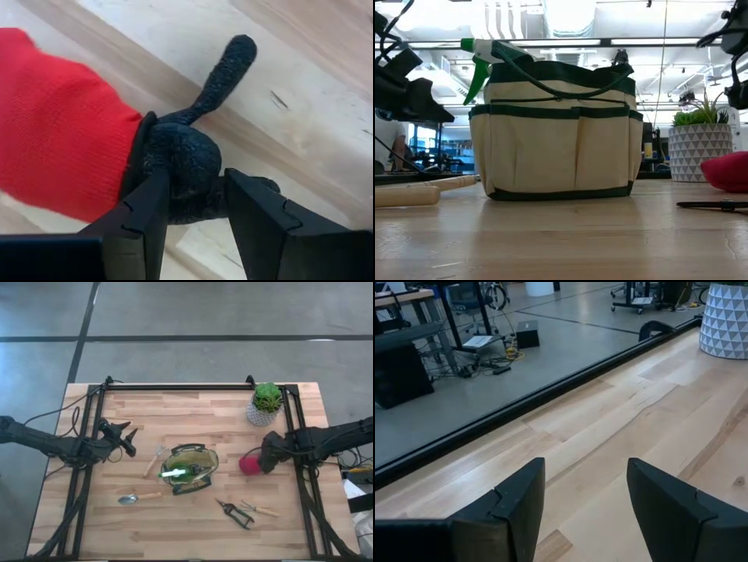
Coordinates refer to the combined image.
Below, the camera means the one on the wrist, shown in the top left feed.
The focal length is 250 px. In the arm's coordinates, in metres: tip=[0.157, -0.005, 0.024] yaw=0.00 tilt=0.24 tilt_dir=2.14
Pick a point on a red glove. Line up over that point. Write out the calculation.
Red glove: at (35, 127)
Where the gripper would land: (201, 182)
Gap right in the image ≈ -0.071 m
Gap up in the image ≈ 0.023 m
Image right, in the arm's axes = (cos(yaw), sin(yaw)) = (cos(0.00), sin(0.00)) = (1.000, 0.000)
Image up, in the arm's axes = (-sin(yaw), cos(yaw)) = (0.000, 1.000)
Move = gap right × image right + gap up × image up = -0.071 × (1.000, 0.000) + 0.023 × (0.000, 1.000) = (-0.071, 0.023) m
New position = tip + move = (0.157, -0.005) + (-0.071, 0.023) = (0.086, 0.018) m
Distance to move = √((-0.071)² + 0.023²) = 0.075 m
Lined up before the move (within 0.02 m)? 0.075 ≥ 0.02, so no
